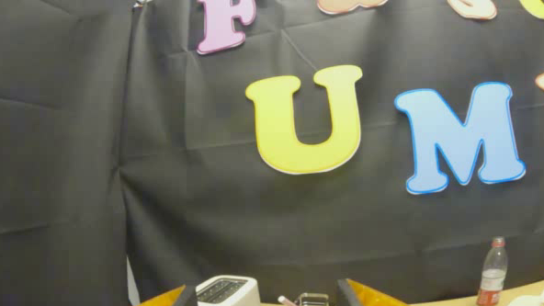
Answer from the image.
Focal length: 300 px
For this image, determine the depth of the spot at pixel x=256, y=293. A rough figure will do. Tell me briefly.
0.65 meters from the camera.
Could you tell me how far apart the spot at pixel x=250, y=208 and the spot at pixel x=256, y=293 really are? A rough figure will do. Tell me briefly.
0.30 meters
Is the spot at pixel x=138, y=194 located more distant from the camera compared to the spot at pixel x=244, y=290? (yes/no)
Yes
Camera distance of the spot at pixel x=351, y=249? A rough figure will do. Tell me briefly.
About 0.78 meters.
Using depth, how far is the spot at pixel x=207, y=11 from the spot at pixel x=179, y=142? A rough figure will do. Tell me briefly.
Just about 0.64 meters.
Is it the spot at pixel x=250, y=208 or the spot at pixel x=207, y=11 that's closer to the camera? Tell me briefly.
It looks like the spot at pixel x=250, y=208 is nearer.
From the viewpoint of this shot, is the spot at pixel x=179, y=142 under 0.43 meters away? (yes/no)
No
